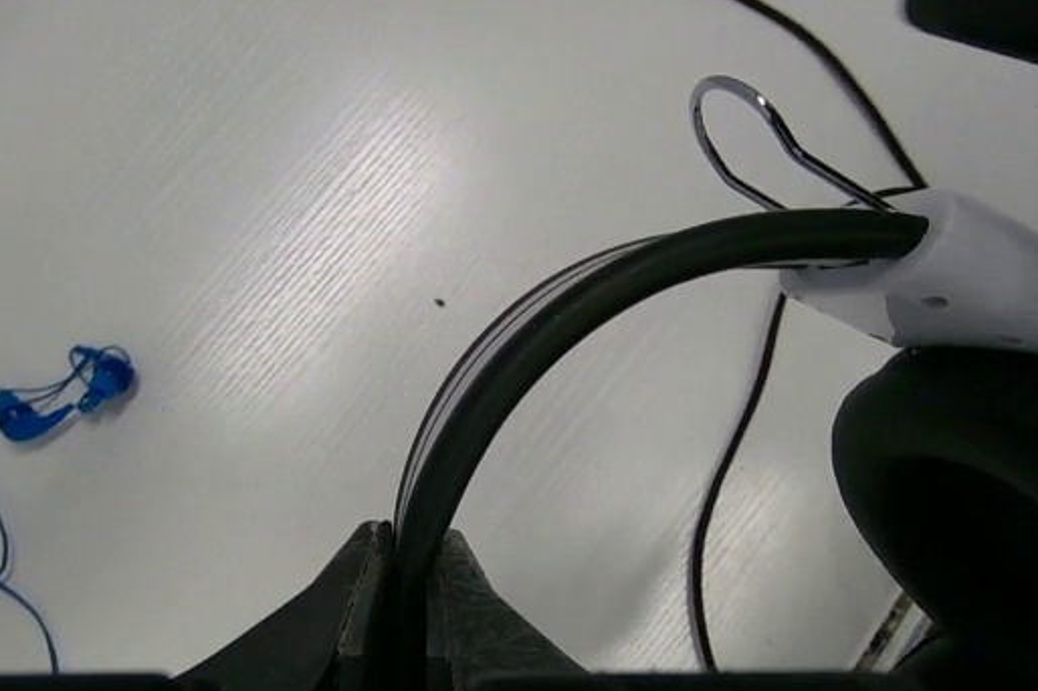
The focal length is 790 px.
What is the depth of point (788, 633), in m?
0.369
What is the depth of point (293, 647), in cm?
8.7
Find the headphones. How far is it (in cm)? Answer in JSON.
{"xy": [106, 372], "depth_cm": 32.9}
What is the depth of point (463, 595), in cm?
10.4
